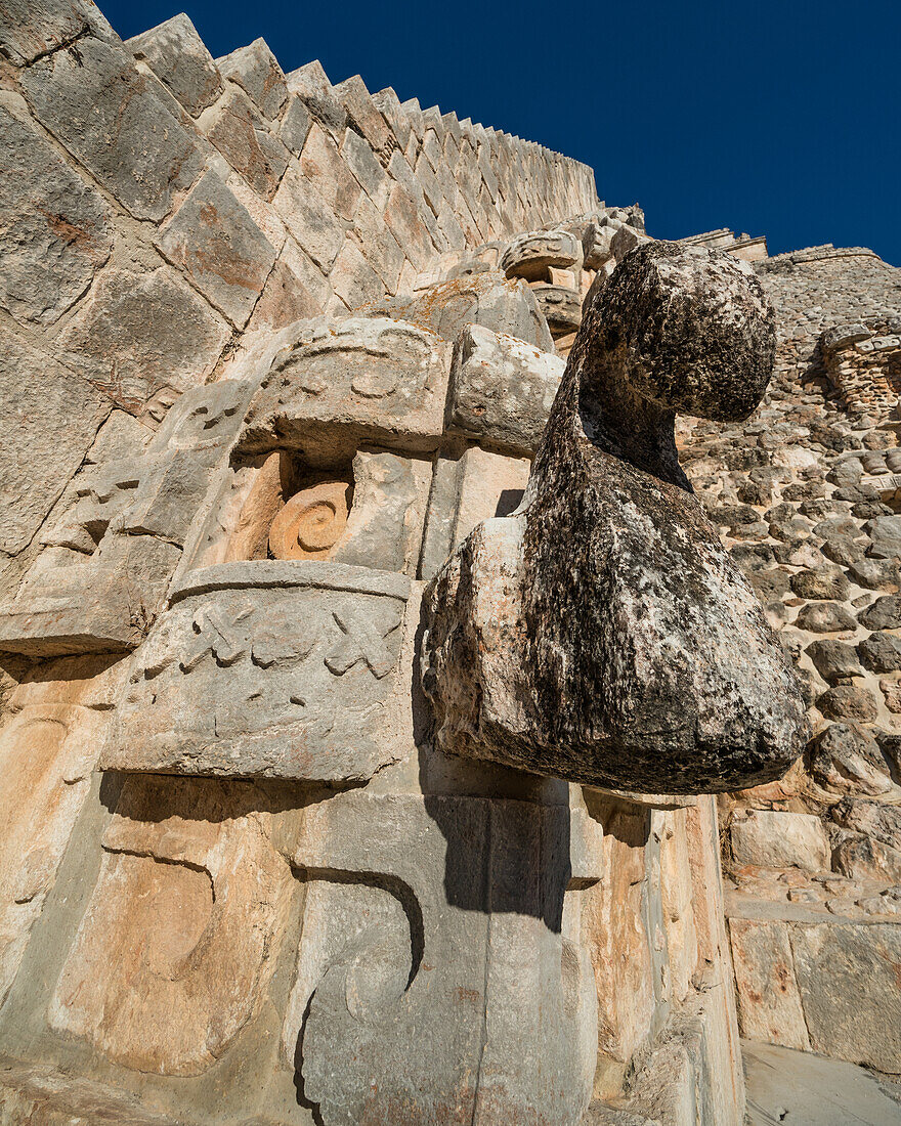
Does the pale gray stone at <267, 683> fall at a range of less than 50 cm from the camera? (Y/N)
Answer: N.
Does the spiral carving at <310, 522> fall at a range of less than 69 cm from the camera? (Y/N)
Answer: N.
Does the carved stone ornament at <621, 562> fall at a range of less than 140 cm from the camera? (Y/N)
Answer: Y.
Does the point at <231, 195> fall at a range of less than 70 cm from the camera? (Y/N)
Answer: N.
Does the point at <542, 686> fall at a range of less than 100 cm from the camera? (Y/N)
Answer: Y.
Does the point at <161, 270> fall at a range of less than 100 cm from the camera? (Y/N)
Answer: N.
